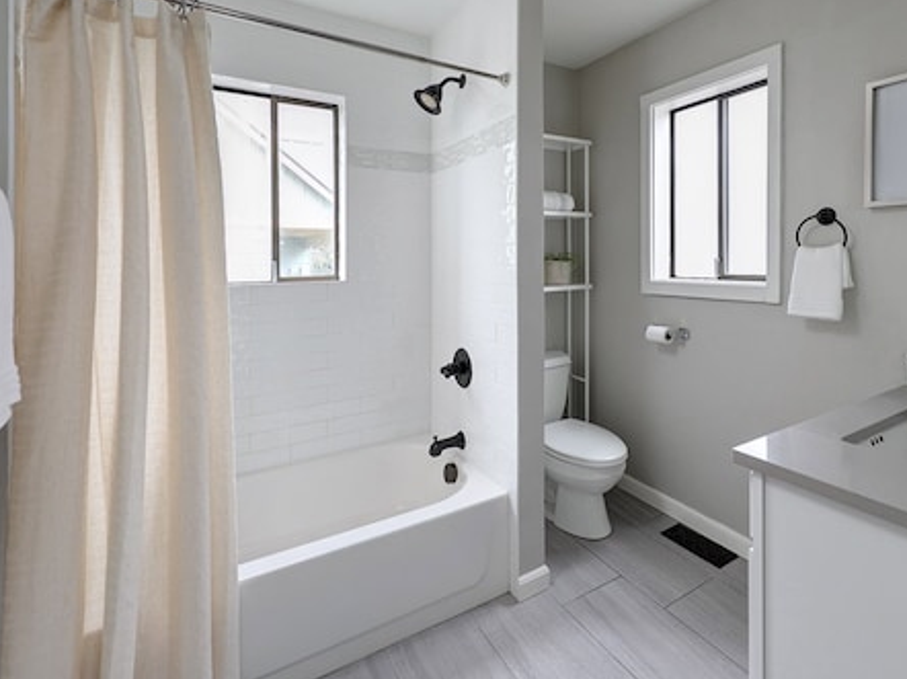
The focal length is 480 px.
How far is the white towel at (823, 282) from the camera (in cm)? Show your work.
Edges: (819, 245), (819, 320)
True span: about 26.6 cm
Span in the image = 320 - 245 = 75 px
Distance from the camera = focal length * true span / span in the image = 480 * 26.6 / 75 = 170.2 cm
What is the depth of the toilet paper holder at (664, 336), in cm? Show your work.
Edges: (644, 333), (690, 337)
True span: about 22.7 cm
Span in the image = sqrt((690 - 644)^2 + (337 - 333)^2) = 46 px
Distance from the camera = focal length * true span / span in the image = 480 * 22.7 / 46 = 236.9 cm
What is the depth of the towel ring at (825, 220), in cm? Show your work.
Edges: (794, 234), (848, 234)
True span: about 20.0 cm
Span in the image = 848 - 794 = 54 px
Distance from the camera = focal length * true span / span in the image = 480 * 20.0 / 54 = 177.8 cm
